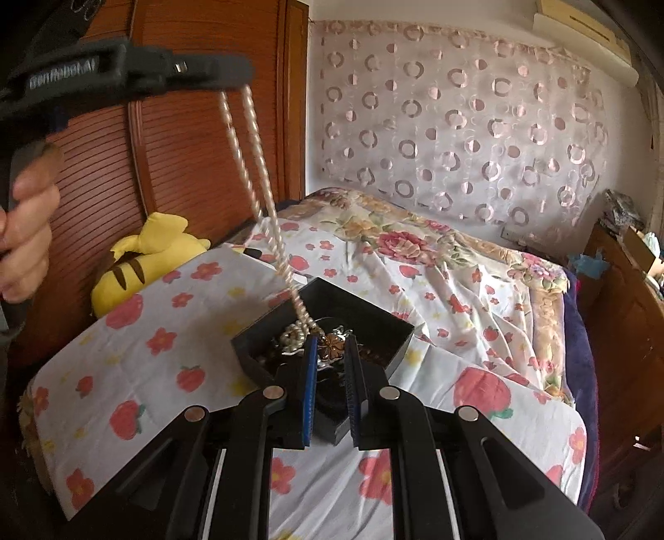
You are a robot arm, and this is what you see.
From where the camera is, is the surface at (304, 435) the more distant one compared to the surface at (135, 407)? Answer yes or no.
No.
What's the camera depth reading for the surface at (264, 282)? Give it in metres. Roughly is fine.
0.38
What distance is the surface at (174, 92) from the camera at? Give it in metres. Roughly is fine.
0.55
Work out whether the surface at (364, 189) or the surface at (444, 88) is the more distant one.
surface at (364, 189)
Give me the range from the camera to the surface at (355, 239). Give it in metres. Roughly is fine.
1.01
